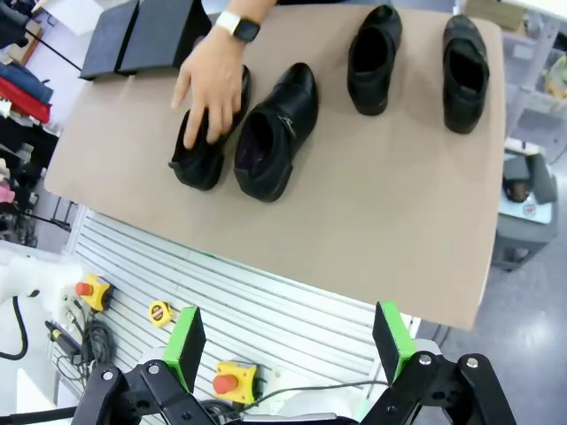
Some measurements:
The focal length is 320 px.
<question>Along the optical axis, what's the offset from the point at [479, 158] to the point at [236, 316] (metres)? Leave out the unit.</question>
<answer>0.22</answer>
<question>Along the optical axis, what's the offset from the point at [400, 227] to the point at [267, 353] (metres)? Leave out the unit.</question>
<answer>0.16</answer>
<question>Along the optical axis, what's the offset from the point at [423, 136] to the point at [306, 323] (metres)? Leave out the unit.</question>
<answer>0.13</answer>
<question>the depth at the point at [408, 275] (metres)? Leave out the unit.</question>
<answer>0.44</answer>
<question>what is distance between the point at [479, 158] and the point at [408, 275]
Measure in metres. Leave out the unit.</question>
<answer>0.22</answer>
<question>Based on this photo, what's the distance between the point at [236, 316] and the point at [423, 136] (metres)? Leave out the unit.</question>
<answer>0.51</answer>
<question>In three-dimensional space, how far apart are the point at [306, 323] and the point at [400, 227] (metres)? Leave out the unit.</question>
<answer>0.28</answer>
